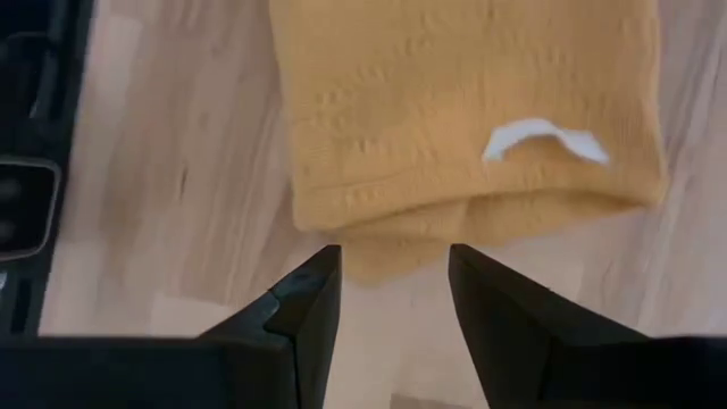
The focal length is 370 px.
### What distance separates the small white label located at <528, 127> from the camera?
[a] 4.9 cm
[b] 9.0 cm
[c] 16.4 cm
c

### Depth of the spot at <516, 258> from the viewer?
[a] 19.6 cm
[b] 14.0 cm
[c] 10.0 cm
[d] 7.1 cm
a

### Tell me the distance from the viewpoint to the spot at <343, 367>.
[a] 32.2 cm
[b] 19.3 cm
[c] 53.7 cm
b

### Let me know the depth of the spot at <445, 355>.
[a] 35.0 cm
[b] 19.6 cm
b

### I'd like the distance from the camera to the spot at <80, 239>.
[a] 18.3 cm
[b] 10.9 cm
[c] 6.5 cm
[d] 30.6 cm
a

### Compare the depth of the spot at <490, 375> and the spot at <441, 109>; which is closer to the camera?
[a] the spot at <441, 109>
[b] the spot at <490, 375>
b

